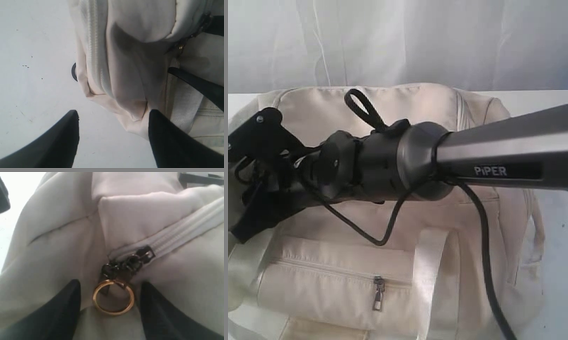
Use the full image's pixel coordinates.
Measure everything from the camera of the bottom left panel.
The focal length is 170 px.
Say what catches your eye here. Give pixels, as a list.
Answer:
- closed white zip track (189, 232)
- gold ring (112, 312)

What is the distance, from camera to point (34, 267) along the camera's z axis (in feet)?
0.371

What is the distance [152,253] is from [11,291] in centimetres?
9.1

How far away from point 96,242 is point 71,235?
0.057 feet

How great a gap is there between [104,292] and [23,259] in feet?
0.188

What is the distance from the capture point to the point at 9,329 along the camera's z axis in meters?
0.062

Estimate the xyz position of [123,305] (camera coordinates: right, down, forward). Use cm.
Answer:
(0.8, 3.7, 11.3)

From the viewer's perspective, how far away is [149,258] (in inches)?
4.22

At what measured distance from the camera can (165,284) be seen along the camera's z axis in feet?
0.355

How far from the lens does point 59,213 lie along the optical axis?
120mm

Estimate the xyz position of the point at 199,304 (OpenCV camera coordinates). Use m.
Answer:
(0.051, 0.032, 0.101)

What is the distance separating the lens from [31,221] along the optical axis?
0.395 feet

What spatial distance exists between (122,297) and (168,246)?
0.045 meters

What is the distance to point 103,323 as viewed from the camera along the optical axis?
0.364 ft

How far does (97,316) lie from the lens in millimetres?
112
